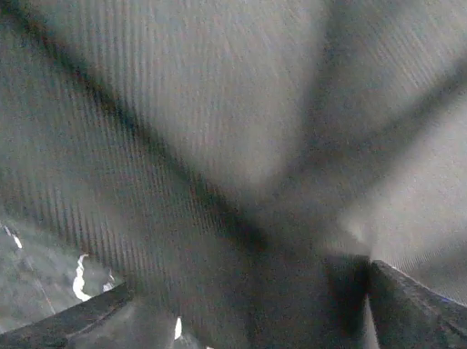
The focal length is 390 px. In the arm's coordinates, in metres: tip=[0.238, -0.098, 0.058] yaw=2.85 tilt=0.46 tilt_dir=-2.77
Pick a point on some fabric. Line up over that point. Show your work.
Fabric: pixel (205, 134)
Spot straight below the gripper: (273, 268)
Offset right in the image ~ -0.018 m
Offset up in the image ~ 0.052 m
Image right, in the arm's axes = (cos(yaw), sin(yaw)) = (cos(2.85), sin(2.85)) = (-0.958, 0.287)
Image up, in the arm's axes = (-sin(yaw), cos(yaw)) = (-0.287, -0.958)
Move = offset right * image right + offset up * image up = -0.018 * (-0.958, 0.287) + 0.052 * (-0.287, -0.958) = (0.002, -0.055) m
Target = tip + move = (0.238, -0.098) + (0.002, -0.055) = (0.240, -0.153) m
Distance to move = sqrt(0.002**2 + (-0.055)**2) = 0.055 m
Already lined up (within 0.02 m)? 0.055 >= 0.02, so no
